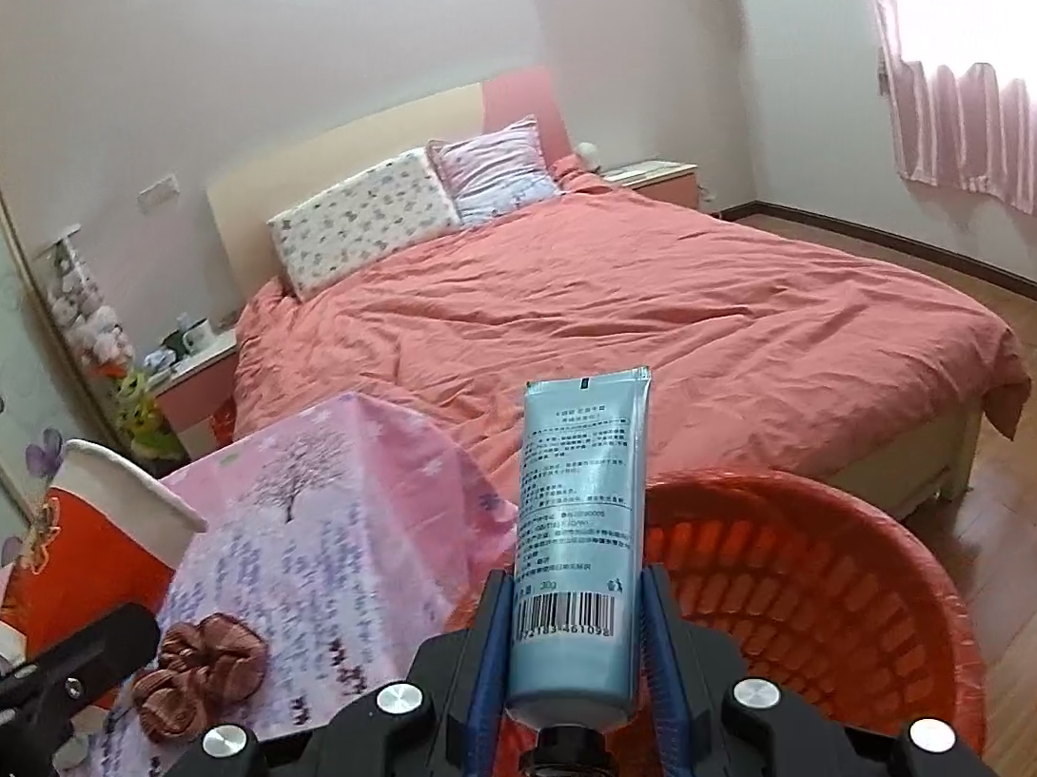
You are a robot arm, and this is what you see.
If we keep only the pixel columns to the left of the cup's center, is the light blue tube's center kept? no
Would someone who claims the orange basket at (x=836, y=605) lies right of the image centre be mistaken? no
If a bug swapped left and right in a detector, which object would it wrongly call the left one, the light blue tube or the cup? the light blue tube
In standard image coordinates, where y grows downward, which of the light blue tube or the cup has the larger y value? the light blue tube
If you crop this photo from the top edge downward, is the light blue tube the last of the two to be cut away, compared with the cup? yes
